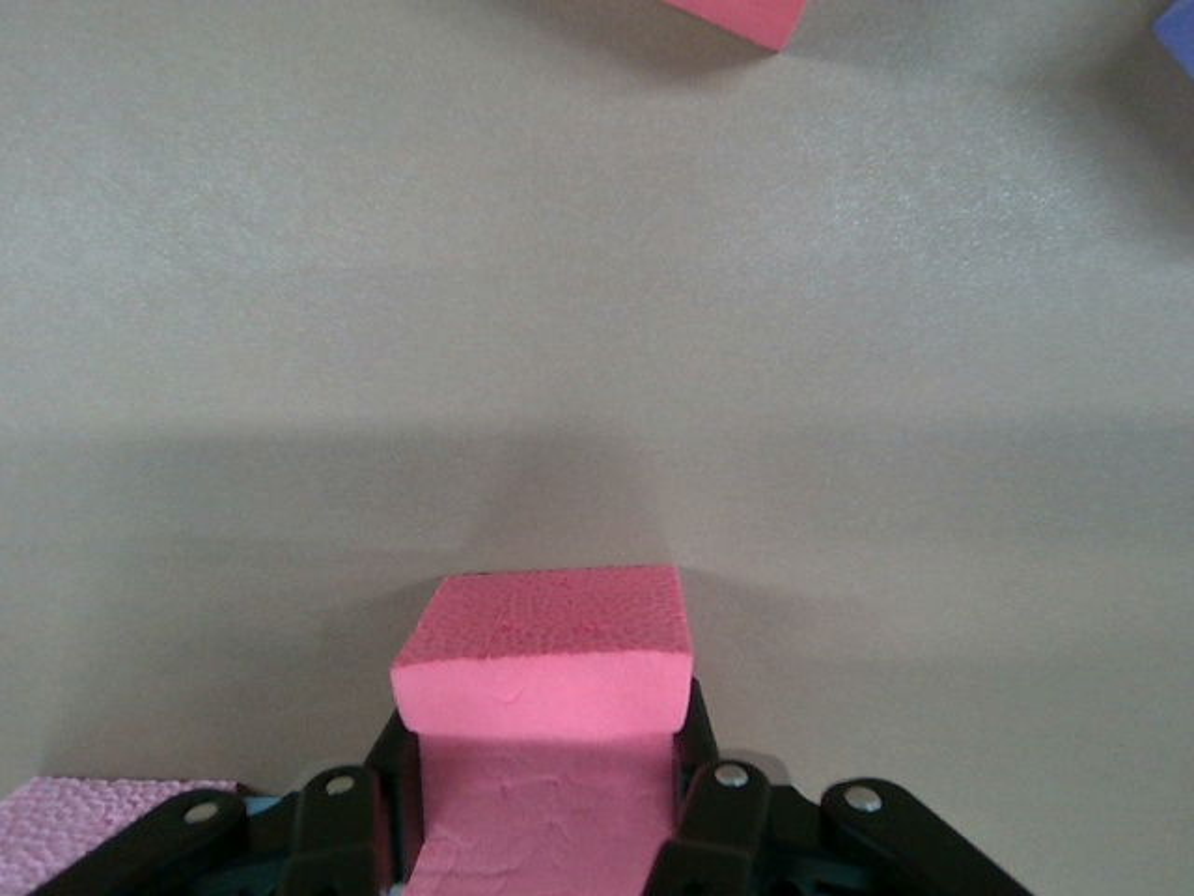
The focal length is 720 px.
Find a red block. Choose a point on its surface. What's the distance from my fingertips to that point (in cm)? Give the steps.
Where the fingertips would meet: at (553, 714), depth ≈ 16.4 cm
Red block: at (545, 654), depth ≈ 13.3 cm
Forward = object depth - fingertip depth = 13.3 - 16.4 = -3.1 cm
Right of the fingertips ≈ 0.1 cm
Down from the fingertips ≈ -2.2 cm
Total distance = sqrt(forward^2 + right^2 + down^2) = sqrt((-3.1)^2 + 0.1^2 + (-2.2)^2) = 3.8 cm
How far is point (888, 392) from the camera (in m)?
0.177
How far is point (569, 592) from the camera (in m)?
0.169
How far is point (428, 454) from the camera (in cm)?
18.6
